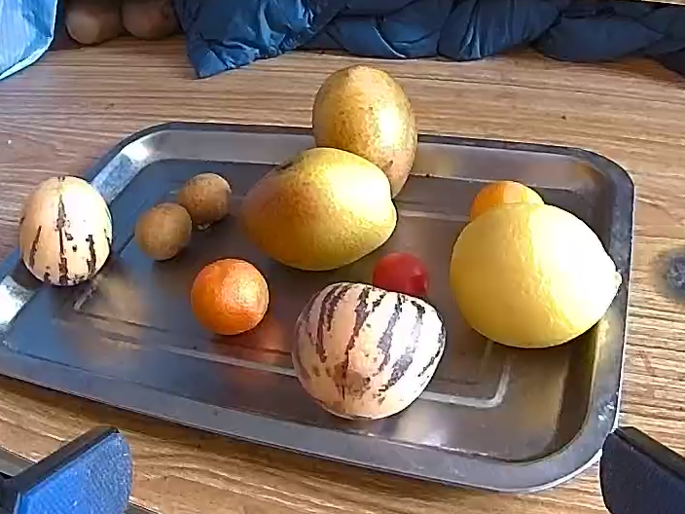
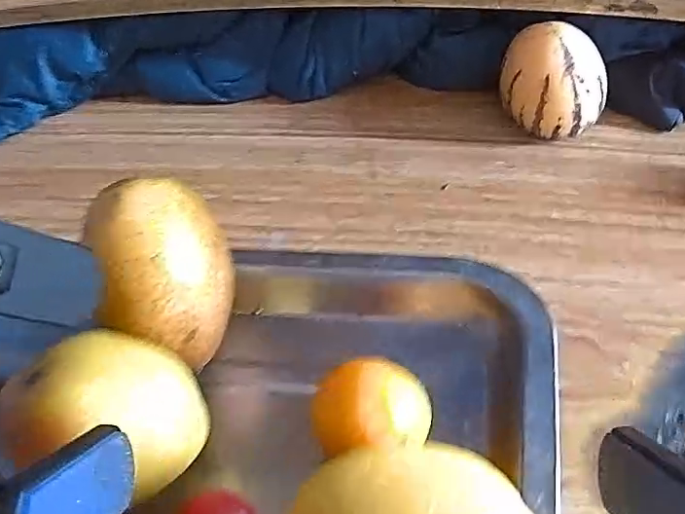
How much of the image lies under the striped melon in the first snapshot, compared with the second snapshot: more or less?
Less.

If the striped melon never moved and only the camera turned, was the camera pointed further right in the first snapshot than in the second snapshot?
Yes.

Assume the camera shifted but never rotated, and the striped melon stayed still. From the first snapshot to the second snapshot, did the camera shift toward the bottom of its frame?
Yes.

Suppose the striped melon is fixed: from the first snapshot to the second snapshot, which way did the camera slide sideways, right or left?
Left.

